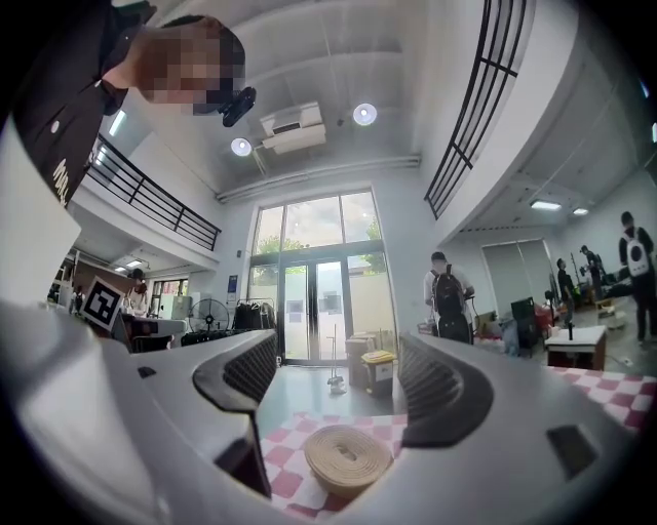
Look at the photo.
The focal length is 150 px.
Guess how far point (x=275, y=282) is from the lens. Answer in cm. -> Estimated at 370.5 centimetres.
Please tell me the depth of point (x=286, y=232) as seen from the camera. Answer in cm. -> Roughly 415.7 centimetres from the viewpoint.
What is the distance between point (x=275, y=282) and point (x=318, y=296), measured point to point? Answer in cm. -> About 118.7 centimetres apart.
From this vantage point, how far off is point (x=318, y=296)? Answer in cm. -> Roughly 341.6 centimetres from the viewpoint.
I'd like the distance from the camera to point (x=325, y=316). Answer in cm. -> 325.0 centimetres, roughly.
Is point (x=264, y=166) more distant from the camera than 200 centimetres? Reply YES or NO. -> YES.
